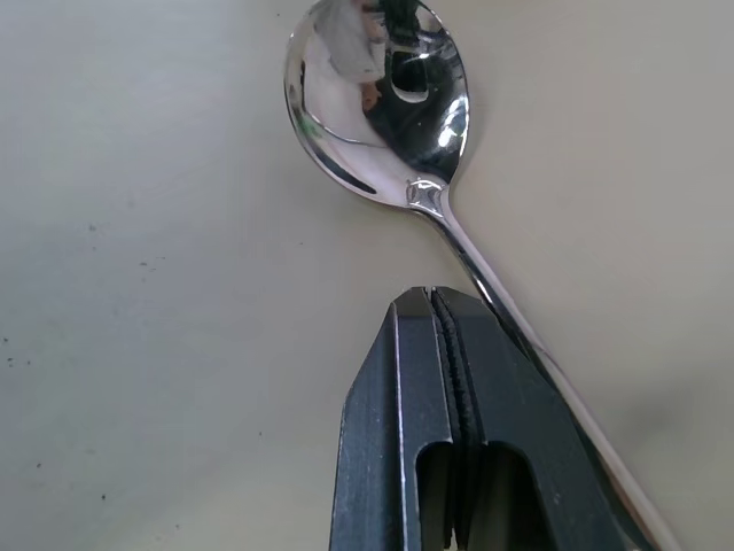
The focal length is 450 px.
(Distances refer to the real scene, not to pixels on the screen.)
| point 169,519 to point 170,303 straight line | 46 mm |
| measured depth of point 461,170 | 115 mm |
| est. distance point 289,270 to point 461,170 | 50 mm |
| point 563,255 camera range | 105 mm |
| point 332,323 camera range | 103 mm |
